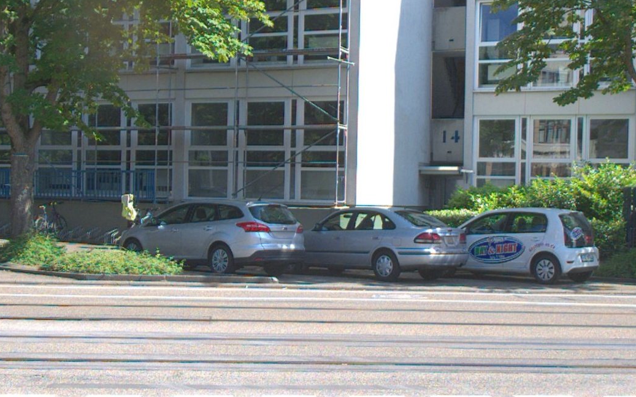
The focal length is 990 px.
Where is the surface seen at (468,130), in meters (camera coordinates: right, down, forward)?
(5.10, -2.20, 33.71)

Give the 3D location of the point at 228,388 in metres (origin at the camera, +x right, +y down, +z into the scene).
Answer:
(-0.76, 1.53, 8.32)

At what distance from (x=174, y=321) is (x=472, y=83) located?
2310 cm

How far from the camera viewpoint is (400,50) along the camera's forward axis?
31.5 metres

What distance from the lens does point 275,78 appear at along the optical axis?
28.7 m

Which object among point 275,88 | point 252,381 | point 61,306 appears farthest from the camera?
point 275,88

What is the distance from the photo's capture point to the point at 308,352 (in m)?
10.1

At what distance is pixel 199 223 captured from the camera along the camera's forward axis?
19.9 meters

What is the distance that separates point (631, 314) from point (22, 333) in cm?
843

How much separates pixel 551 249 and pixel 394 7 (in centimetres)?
1305

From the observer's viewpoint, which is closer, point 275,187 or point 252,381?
point 252,381

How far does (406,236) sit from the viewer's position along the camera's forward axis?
759 inches

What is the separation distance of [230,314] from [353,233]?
7524 millimetres

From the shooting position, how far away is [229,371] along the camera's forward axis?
904 cm

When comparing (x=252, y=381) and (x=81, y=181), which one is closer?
(x=252, y=381)

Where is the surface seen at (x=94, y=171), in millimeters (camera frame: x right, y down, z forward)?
(-6581, -754, 28957)

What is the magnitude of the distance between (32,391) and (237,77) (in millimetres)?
21376

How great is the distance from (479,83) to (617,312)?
20552mm

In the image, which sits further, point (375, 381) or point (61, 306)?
point (61, 306)

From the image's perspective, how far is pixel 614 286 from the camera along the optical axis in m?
19.5

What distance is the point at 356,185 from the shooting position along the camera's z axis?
27747 millimetres

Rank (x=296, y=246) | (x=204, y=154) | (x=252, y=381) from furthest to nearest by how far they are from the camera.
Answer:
(x=204, y=154), (x=296, y=246), (x=252, y=381)

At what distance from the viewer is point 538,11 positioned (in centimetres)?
2202
